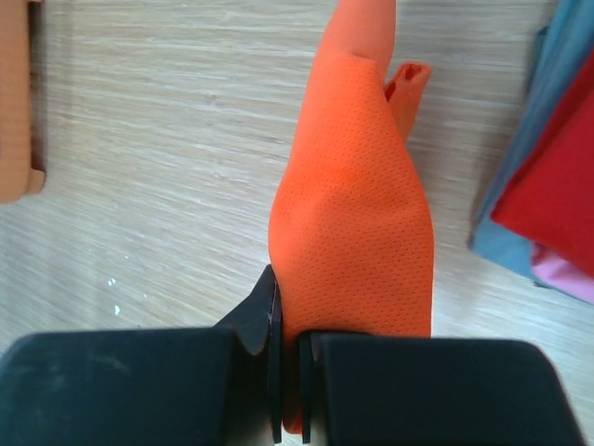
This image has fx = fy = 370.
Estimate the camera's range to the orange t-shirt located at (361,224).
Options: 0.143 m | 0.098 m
0.098 m
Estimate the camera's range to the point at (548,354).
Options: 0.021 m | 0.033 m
0.033 m
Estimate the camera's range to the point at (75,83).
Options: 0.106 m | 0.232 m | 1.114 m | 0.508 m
0.508 m
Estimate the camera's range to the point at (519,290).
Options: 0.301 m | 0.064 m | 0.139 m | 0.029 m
0.301 m
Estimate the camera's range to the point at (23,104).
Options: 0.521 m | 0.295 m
0.521 m
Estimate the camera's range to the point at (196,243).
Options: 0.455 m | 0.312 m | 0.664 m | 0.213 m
0.455 m
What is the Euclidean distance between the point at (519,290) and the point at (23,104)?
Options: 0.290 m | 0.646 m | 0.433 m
0.646 m
